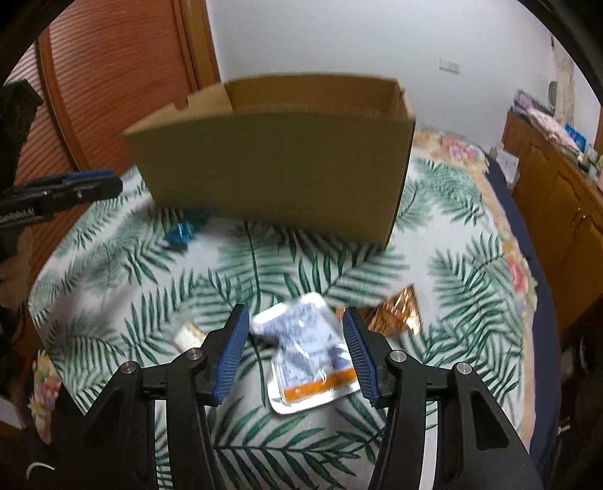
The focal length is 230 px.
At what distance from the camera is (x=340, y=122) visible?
0.129 meters

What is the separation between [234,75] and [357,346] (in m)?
2.297

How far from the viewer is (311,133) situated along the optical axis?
0.142 m

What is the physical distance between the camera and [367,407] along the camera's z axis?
121 millimetres

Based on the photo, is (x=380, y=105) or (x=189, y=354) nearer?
(x=189, y=354)

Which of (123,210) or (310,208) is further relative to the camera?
(123,210)

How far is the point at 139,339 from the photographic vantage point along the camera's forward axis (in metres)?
0.162

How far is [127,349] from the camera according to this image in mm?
154

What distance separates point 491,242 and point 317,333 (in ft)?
0.732

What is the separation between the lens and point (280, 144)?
156 mm

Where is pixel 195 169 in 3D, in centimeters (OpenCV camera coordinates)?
(-9.9, -7.9, 20.5)

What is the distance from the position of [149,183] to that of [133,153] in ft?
0.164

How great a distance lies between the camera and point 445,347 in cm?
13.7

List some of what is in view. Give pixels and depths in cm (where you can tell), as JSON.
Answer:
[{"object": "slatted wooden door", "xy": [113, 75]}, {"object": "box", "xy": [275, 158], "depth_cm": 16.9}, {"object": "small tan packet", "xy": [189, 336], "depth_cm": 15.0}, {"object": "gold-brown packet", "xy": [396, 317], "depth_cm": 13.6}]

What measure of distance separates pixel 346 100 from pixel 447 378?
36.7 cm

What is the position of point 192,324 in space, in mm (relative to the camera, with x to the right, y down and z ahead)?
(-78, 56, 156)

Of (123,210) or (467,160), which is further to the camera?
(467,160)

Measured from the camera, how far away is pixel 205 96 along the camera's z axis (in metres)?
0.302
